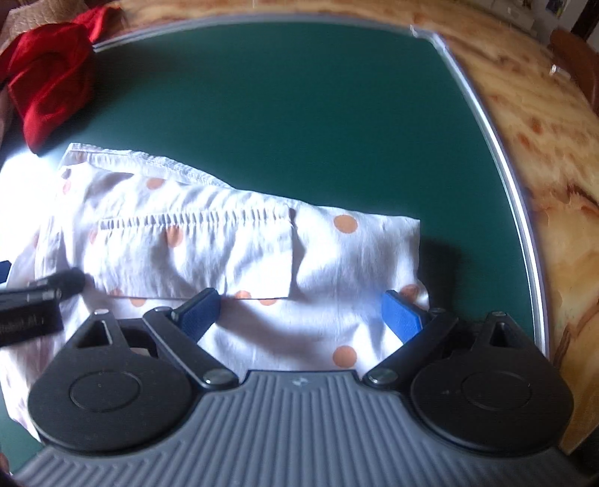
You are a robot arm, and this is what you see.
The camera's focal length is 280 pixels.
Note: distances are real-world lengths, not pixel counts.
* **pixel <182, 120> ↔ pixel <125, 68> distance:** 15 centimetres
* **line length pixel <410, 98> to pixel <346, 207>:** 14 centimetres
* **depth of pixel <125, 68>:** 24 centimetres
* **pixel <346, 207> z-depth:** 19 centimetres
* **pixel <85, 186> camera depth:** 16 centimetres
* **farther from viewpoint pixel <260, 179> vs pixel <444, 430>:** pixel <260, 179>
